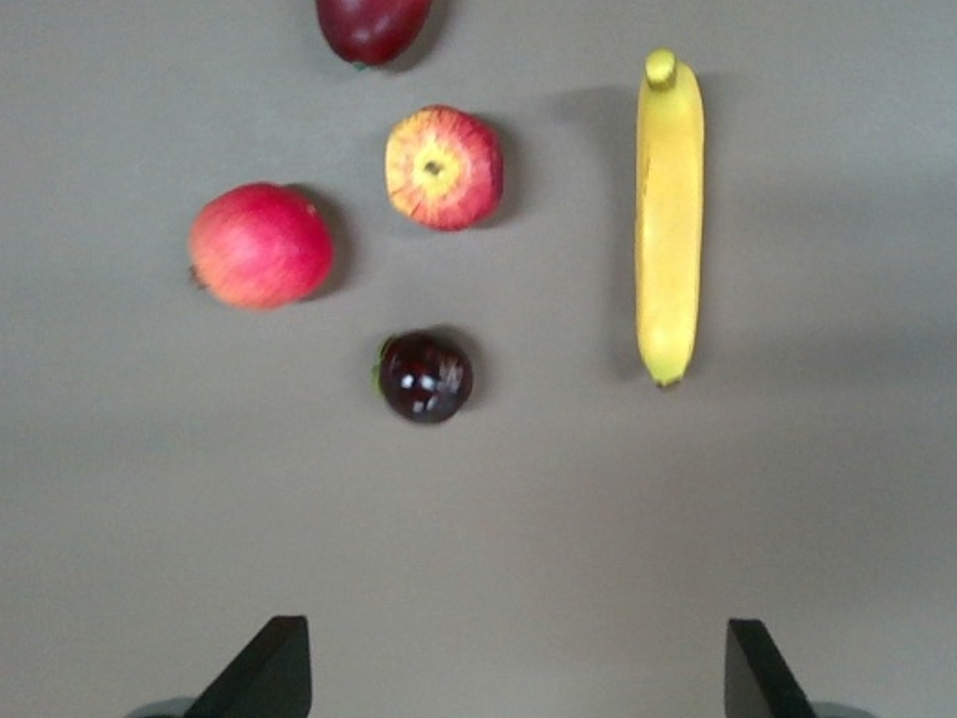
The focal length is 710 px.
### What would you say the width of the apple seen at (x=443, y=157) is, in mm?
I'd say 64mm.

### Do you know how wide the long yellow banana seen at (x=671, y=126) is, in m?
Maybe 0.037m.

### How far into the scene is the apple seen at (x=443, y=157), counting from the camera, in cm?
Roughly 38.7cm.

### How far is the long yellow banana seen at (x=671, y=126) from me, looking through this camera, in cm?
38.2cm from the camera.

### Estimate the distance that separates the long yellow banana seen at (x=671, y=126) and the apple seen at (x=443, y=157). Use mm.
The distance is about 125mm.

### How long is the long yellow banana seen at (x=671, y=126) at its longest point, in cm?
My estimate is 18.9cm.

